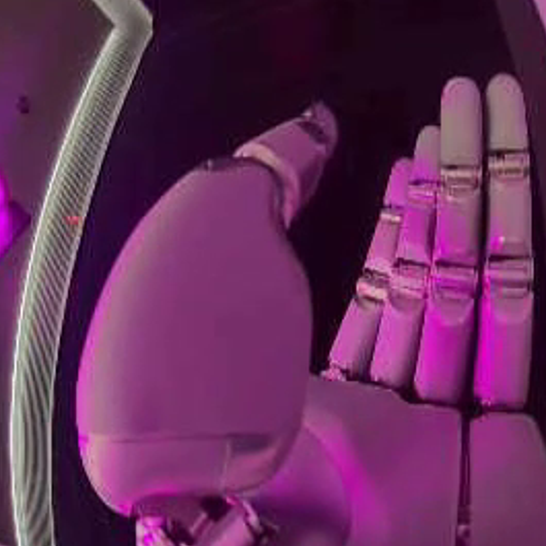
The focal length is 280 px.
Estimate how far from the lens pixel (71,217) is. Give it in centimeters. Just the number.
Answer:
120.7
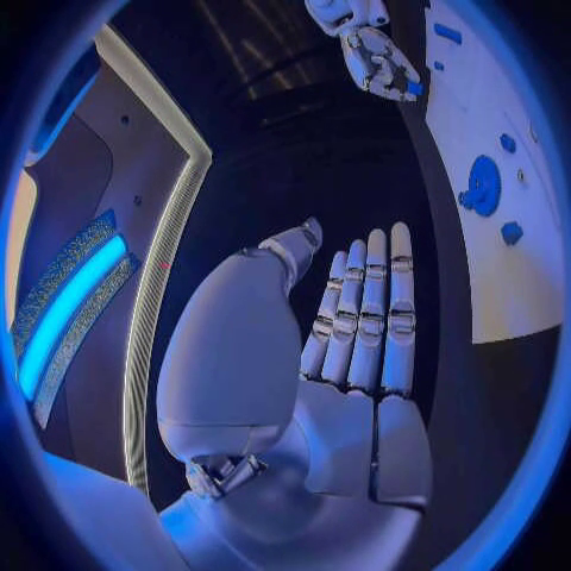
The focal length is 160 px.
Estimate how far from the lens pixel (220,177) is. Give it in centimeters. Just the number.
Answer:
123.1
